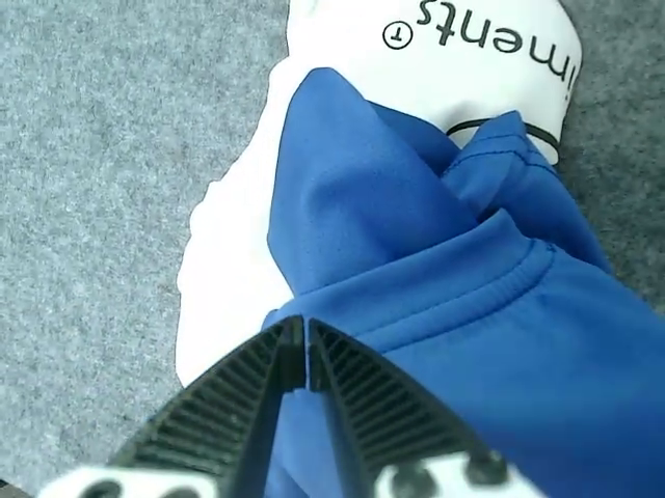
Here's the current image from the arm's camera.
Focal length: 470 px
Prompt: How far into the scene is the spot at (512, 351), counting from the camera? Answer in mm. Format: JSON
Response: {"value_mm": 124}

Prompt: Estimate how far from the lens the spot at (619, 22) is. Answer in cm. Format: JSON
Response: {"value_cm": 19.8}

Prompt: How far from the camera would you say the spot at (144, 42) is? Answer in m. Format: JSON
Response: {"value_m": 0.251}

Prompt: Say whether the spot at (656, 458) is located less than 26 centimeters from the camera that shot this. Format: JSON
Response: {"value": true}

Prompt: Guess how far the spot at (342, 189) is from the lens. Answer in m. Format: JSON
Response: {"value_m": 0.135}

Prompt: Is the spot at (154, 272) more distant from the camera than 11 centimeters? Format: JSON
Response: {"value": true}

